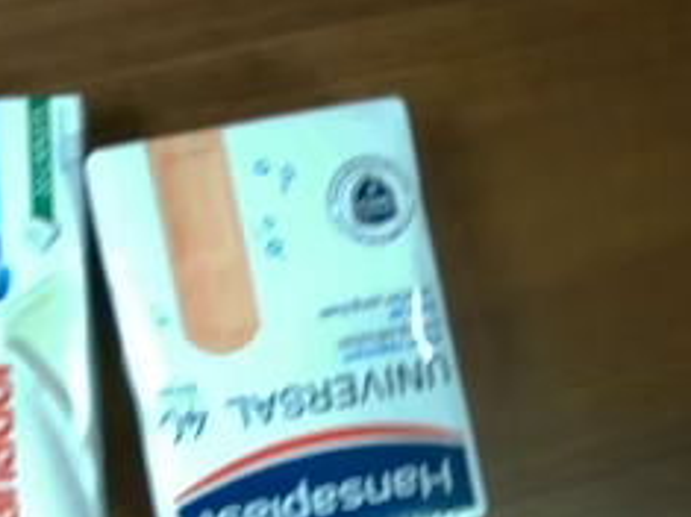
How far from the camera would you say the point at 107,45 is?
262mm

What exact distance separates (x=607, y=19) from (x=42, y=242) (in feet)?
0.583

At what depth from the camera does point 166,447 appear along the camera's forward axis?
0.220 meters

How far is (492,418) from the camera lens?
0.906 feet

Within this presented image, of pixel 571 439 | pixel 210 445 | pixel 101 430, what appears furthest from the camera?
pixel 571 439

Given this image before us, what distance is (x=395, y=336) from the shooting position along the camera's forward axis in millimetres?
234

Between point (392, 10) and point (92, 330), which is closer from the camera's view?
point (92, 330)

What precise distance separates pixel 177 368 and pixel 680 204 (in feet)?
0.530

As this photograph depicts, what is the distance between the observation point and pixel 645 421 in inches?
11.28

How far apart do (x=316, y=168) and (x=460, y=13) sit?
0.267ft

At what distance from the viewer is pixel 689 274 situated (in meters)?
0.294

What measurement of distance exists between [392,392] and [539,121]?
0.101 m

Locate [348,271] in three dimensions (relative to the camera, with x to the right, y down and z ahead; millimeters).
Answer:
(0, 4, 233)

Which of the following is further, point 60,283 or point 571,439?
point 571,439

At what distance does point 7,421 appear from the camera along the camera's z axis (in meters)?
0.222

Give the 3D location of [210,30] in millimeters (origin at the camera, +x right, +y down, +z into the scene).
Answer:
(-39, -63, 269)

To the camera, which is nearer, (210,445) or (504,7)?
(210,445)

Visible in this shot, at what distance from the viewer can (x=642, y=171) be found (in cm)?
29.4

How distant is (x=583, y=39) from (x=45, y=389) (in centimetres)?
18.4

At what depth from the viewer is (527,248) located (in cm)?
28.4

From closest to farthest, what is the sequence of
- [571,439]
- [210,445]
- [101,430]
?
[210,445]
[101,430]
[571,439]

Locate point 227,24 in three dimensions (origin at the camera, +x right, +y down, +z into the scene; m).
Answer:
(-0.034, -0.065, 0.270)
